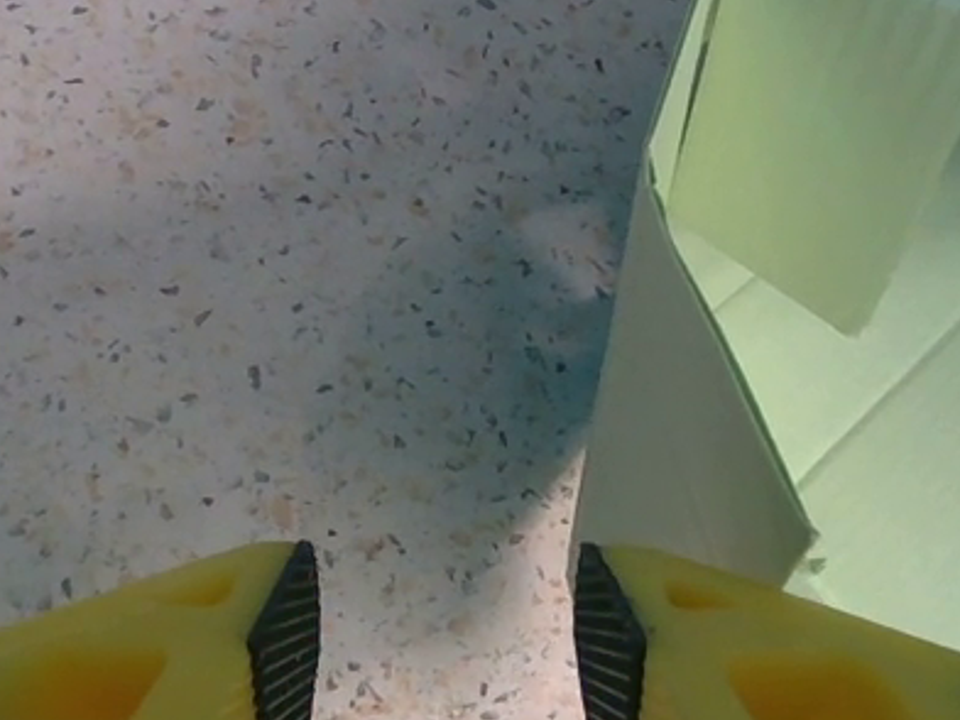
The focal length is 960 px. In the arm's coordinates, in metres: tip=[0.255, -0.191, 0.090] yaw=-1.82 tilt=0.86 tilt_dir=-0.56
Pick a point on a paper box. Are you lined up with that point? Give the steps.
Paper box: at (912, 378)
Going straight down, the gripper lands at: (300, 584)
Error right in the picture ≈ 0.138 m
Error up in the picture ≈ 0.043 m
Picture right, in the arm's axes = (cos(yaw), sin(yaw)) = (cos(-1.82), sin(-1.82)) = (-0.247, -0.969)
Picture up, in the arm's axes = (-sin(yaw), cos(yaw)) = (0.969, -0.247)
Move = error right × picture right + error up × picture up = 0.138 × (-0.247, -0.969) + 0.043 × (0.969, -0.247) = (0.008, -0.144) m
Goal = tip + move = (0.255, -0.191) + (0.008, -0.144) = (0.263, -0.335) m
Length of the move = √(0.008² + (-0.144)²) = 0.144 m
Lined up (within 0.02 m)? 0.144 ≥ 0.02, so no
